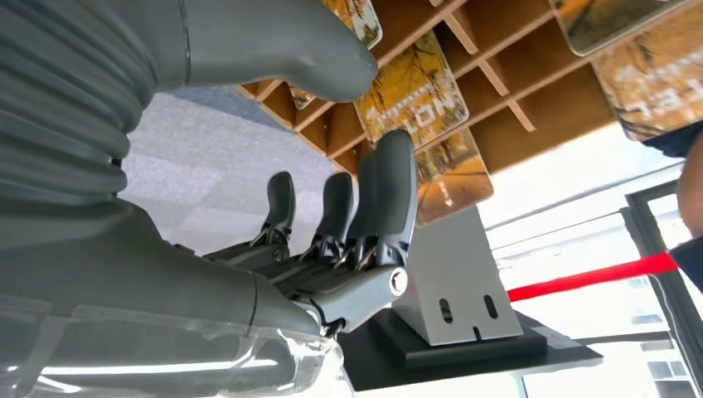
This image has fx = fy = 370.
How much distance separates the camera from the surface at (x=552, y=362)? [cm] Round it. Approximately 72 cm
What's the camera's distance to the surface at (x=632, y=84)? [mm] Approximately 154 mm
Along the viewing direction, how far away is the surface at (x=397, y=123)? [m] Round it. Approximately 0.19 m
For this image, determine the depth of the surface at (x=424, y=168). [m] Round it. Approximately 0.23 m
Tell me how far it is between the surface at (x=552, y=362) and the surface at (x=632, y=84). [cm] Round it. Approximately 72 cm
